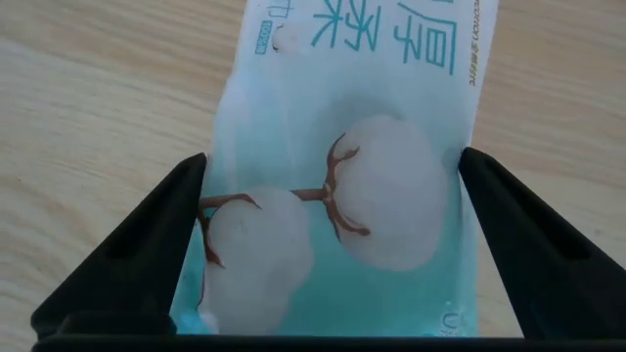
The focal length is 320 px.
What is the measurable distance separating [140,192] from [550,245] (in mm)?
171

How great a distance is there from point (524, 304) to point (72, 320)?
0.106m

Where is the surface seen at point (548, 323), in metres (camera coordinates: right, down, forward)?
(0.058, 0.036, 0.077)

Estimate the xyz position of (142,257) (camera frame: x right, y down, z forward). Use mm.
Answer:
(-40, 19, 74)

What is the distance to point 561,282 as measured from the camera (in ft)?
0.239

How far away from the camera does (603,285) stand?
0.069 m

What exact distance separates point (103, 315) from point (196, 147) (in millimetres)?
120

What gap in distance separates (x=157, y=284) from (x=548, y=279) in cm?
9.6

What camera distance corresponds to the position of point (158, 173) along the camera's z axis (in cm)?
16.5

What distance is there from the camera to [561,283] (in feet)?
0.239

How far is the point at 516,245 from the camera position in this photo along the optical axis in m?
0.088

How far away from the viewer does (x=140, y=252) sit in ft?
0.249

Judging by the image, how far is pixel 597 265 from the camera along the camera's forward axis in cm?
7.3

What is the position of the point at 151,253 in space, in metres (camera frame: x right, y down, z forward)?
(-0.039, 0.018, 0.076)

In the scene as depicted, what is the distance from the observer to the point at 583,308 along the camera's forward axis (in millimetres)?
67

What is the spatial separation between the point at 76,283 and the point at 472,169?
115 mm

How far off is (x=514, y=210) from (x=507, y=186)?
11mm

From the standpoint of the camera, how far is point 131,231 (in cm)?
8.0
